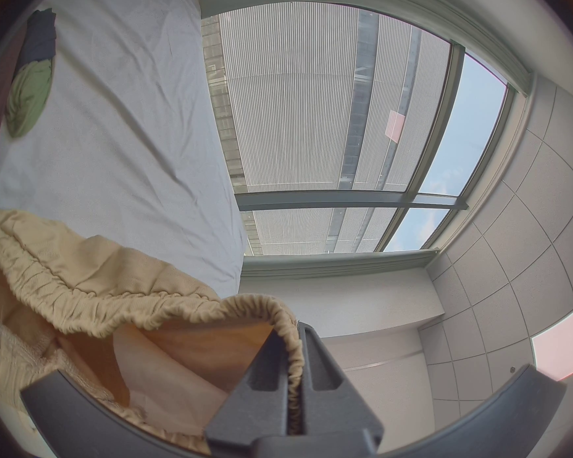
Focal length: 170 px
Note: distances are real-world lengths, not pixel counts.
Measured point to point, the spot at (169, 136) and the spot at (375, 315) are 249 cm apart.
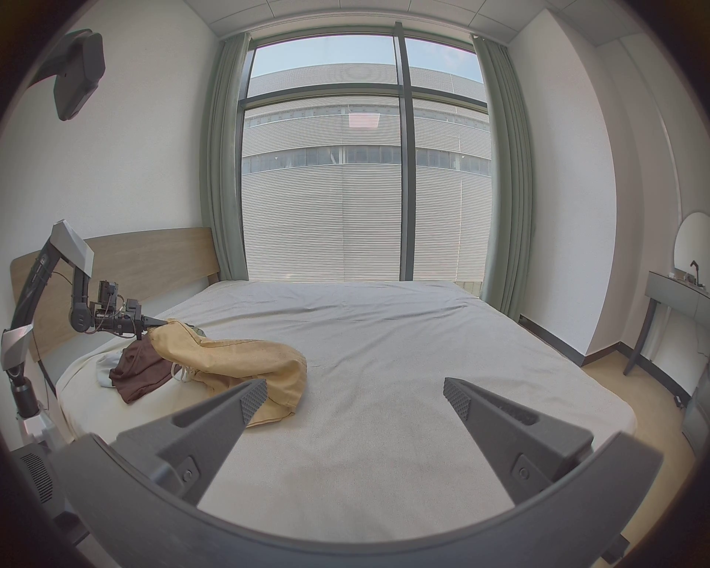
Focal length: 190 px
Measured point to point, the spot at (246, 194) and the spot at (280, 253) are 62 cm apart.
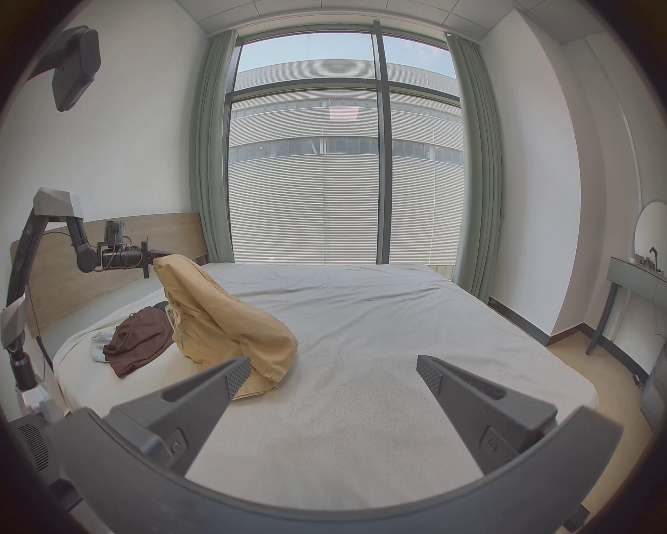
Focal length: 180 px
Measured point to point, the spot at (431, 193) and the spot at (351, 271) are 99 cm apart.
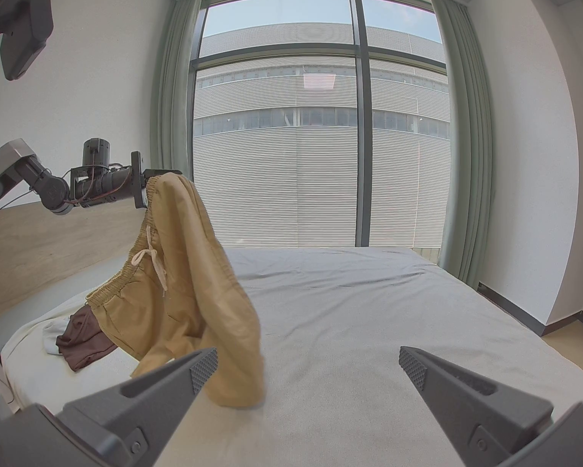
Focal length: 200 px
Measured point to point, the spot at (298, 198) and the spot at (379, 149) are 74 cm apart.
